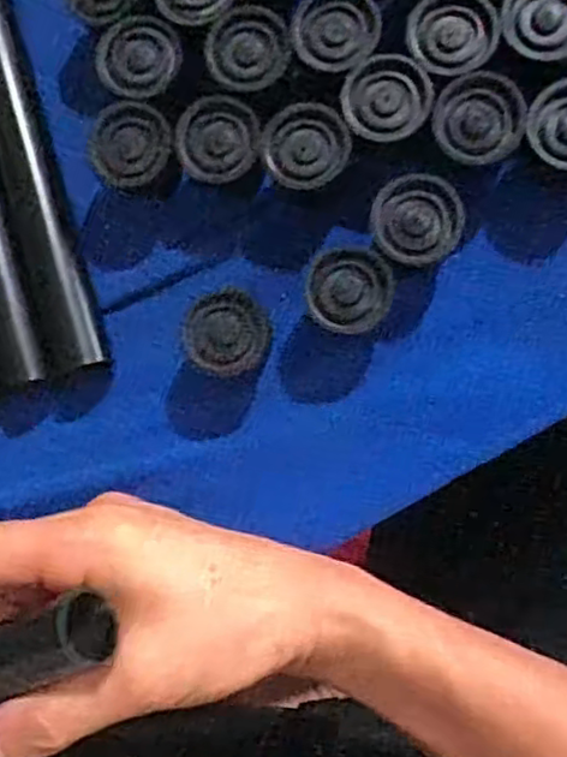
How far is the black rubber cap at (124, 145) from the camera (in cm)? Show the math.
Edges: (129, 100), (129, 189)
True size ≈ 3.8 cm
Apparent size = 189 − 100 = 89 px
Focal length ≈ 780 px
Distance from the camera = focal length × true size ÷ apparent size = 780 × 3.8 ÷ 89 = 33.3 cm
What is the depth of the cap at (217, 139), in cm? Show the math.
Edges: (217, 94), (217, 184)
True size ≈ 3.8 cm
Apparent size = 184 − 94 = 90 px
Distance from the camera = focal length × true size ÷ apparent size = 780 × 3.8 ÷ 90 = 32.9 cm
